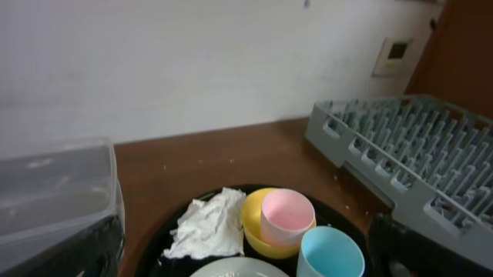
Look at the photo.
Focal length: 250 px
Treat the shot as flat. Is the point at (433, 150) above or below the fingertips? above
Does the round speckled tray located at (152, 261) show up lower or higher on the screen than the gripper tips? lower
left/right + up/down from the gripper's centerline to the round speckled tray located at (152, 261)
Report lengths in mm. left: 135mm, then down: 244mm
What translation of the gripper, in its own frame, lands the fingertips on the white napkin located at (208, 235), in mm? left: 58mm, then down: 222mm, then forward: 202mm
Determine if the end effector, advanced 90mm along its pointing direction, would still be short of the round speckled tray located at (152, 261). yes
